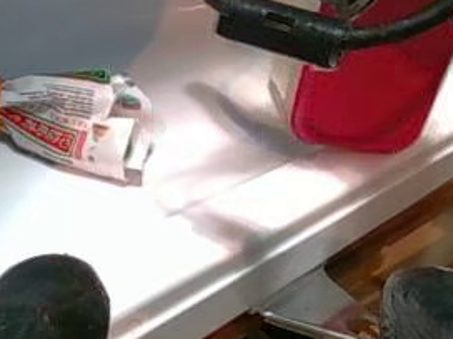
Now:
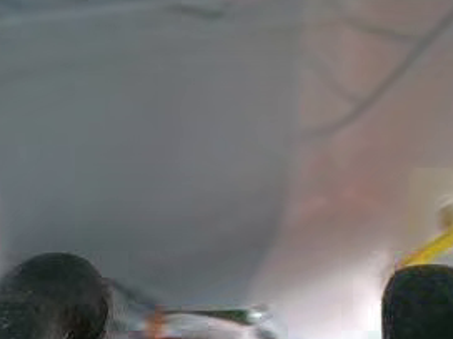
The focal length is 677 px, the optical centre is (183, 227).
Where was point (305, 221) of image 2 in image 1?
[182, 24]
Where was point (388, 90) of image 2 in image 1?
out of view
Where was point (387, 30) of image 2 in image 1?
out of view
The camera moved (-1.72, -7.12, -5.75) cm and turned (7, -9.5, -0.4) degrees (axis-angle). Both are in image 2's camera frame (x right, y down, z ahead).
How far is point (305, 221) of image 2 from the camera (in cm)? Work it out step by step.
Same point in image 1: (182, 24)
Lens distortion: small
Corrected for the turn = (182, 24) rotated by (-7, 9.5, 0.4) degrees = (295, 110)
Parallax in y = 110 - 221 = -111 px
Pixels from centre = 110 - 227 = -117 px
Depth = (focal length × move down - pixels from centre × move ahead) / parallax = (677 × (-7.12) - (-117) × (-5.75)) / (-111) = (-4820.24 - 672.75) / (-111) = -5492.99 / (-111) = 49.5 cm
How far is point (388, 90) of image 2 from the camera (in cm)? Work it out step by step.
Same point in image 1: out of view, so can't triangulate
Depth by eye ≈ 47.3 cm
